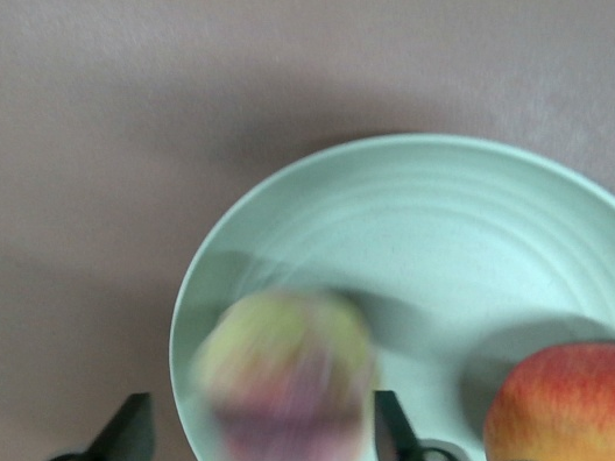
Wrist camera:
Which is the more faraway one, point (82, 82) or point (524, 139)?
It's point (82, 82).

Between point (43, 90) and point (567, 220), which is at greater depth?
I think point (43, 90).

Estimate depth: point (545, 341).
Its depth is about 7.7 in.

how about point (545, 231), is it farther than 4 in from the camera
(Y/N)
Y

How much distance separates the camera from point (90, 338)?
Approximately 10.1 in.

If you stretched a string from point (545, 341) straight to point (524, 139), how long would it be?
3.4 in

